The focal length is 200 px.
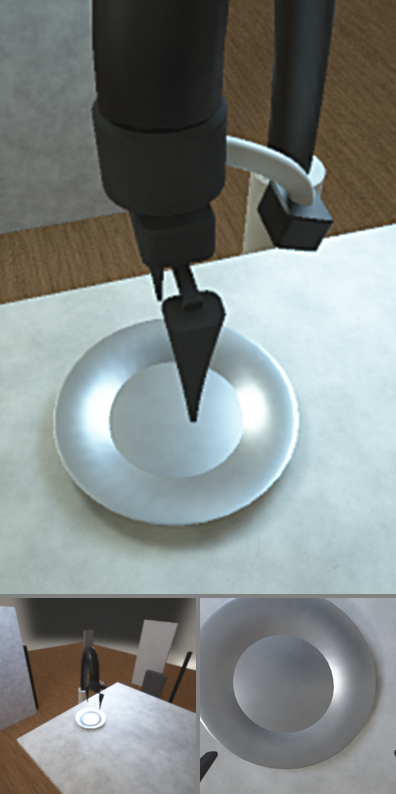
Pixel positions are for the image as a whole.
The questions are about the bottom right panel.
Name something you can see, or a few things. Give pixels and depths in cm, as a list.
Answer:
- plate [281,680]: 22.4 cm

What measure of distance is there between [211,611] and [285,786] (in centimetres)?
23.1

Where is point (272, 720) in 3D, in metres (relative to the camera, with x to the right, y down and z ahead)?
(-0.031, 0.030, 0.239)

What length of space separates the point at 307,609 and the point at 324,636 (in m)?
0.030

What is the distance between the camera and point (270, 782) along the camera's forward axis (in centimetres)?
27.1

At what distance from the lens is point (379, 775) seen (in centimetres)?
25.7

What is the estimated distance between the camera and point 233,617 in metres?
0.199

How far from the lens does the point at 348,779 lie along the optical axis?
10.30 inches

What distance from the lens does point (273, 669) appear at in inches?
8.71

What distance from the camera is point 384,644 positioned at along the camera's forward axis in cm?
20.8

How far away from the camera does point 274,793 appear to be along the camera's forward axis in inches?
10.86

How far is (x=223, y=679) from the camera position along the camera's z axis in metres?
0.225

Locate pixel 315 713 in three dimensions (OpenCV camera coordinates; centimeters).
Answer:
(2.0, 2.0, 23.3)
